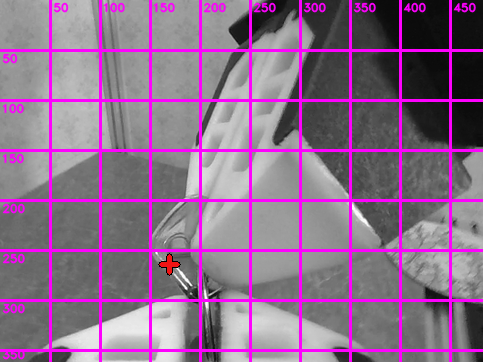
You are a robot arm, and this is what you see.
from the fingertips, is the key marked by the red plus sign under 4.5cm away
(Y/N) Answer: Y
